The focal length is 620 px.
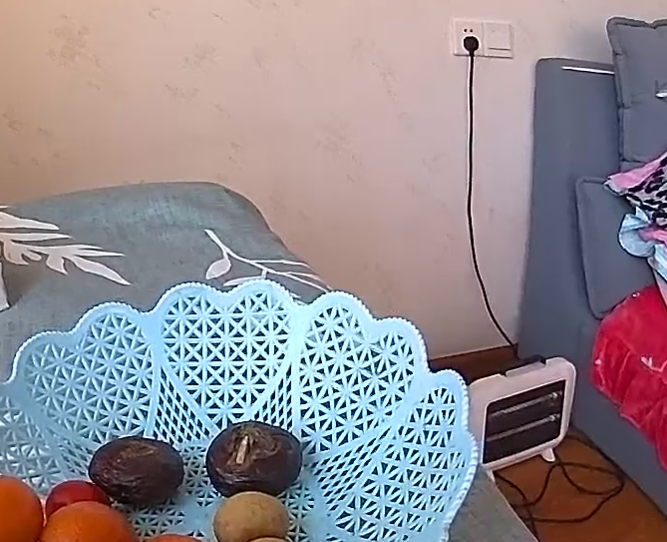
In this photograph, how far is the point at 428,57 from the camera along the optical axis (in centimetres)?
138.3

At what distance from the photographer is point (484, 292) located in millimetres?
1584

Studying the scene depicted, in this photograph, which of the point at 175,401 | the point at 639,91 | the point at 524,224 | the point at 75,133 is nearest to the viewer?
the point at 175,401

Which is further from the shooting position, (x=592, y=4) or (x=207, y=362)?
(x=592, y=4)

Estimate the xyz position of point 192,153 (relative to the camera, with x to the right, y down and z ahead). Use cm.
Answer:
(-28.6, -25.3, 126.0)

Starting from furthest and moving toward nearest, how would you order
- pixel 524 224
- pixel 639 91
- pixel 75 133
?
1. pixel 524 224
2. pixel 639 91
3. pixel 75 133

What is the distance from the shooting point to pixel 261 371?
0.299 metres

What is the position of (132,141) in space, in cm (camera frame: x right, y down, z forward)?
(-40.1, -27.8, 120.4)

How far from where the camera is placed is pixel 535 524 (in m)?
1.194

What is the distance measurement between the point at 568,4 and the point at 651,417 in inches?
41.17

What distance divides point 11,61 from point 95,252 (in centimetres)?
79.1

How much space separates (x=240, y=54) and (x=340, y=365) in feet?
3.567

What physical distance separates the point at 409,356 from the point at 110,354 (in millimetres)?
148

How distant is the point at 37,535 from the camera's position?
0.610 feet

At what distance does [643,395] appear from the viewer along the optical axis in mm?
1225

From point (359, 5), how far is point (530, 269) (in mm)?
809

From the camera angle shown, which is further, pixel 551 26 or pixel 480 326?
pixel 480 326

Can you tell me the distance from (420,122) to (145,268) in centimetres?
106.7

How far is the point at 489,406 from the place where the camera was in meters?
1.269

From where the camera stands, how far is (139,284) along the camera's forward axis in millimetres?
458

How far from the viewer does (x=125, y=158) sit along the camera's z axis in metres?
1.210

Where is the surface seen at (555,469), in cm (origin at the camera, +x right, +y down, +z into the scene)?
(55.3, 44.4, 136.0)

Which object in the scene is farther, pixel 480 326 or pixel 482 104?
pixel 480 326
